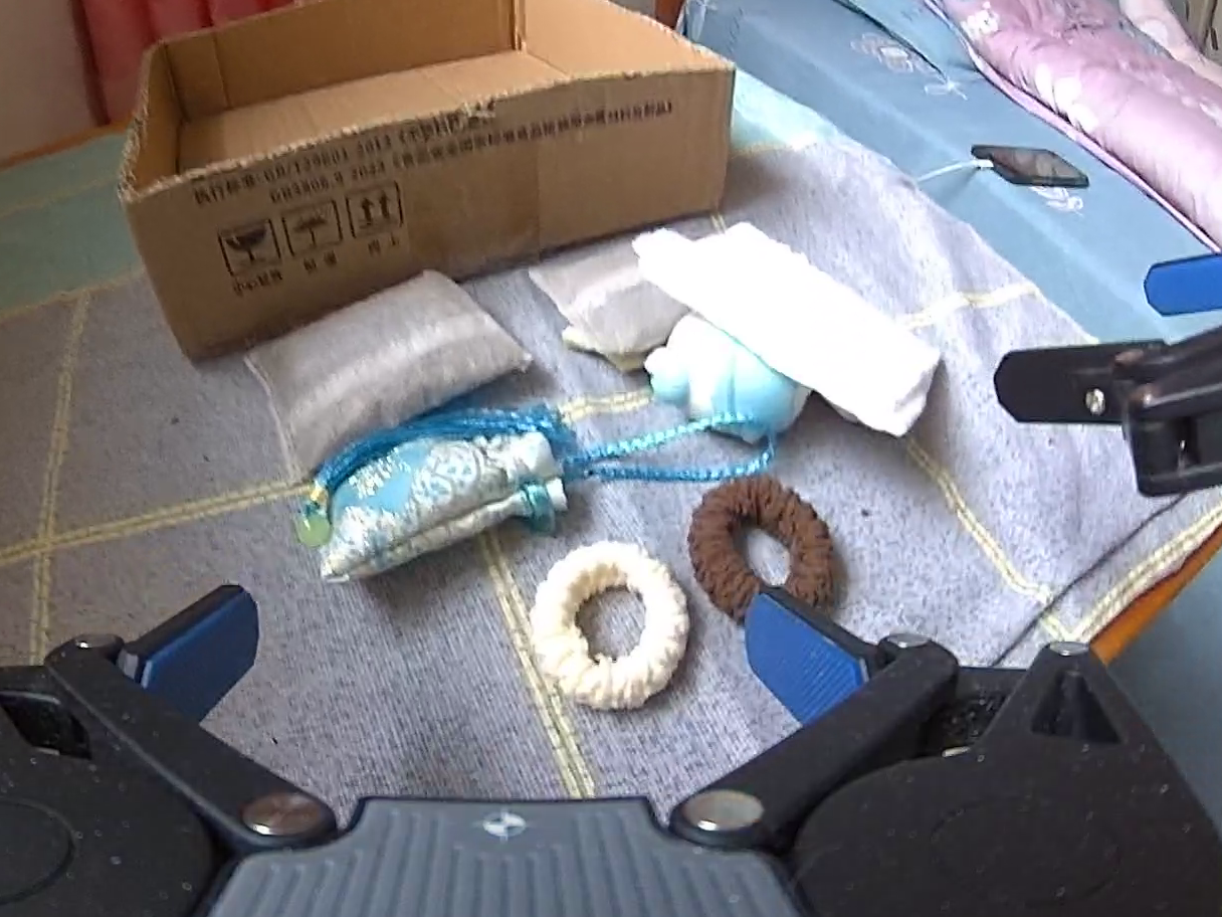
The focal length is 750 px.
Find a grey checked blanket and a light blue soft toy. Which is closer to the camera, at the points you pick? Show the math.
Grey checked blanket: at (109, 466), depth ~ 25.0 cm
Light blue soft toy: at (723, 379), depth ~ 22.5 cm
Compare the depths: 22.5 < 25.0
Closer: light blue soft toy
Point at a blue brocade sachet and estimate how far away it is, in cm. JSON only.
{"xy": [427, 495], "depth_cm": 20.3}
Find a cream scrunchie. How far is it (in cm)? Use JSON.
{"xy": [610, 639], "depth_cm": 19.9}
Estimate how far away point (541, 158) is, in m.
0.29
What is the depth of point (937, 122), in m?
0.74
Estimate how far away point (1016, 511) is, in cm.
21.8
